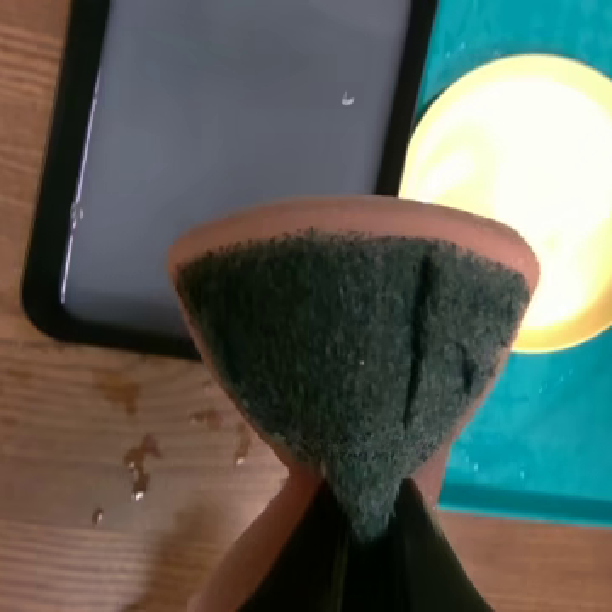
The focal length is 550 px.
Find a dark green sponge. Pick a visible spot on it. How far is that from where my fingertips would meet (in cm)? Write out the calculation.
Where the fingertips would meet: at (360, 502), depth ≈ 9.5 cm
Dark green sponge: at (354, 325), depth ≈ 7.8 cm
Forward = object depth − fingertip depth = 7.8 − 9.5 = -1.7 cm
Right of the fingertips ≈ -0.1 cm
Down from the fingertips ≈ -3.1 cm
Straight-line distance = √(forward² + right² + down²) = √((-1.7)² + (-0.1)² + (-3.1)²) = 3.5 cm
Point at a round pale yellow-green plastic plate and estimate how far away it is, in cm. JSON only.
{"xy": [536, 153], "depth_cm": 36.4}
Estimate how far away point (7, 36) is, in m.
0.30
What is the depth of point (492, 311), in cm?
8.2
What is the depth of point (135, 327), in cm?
32.4
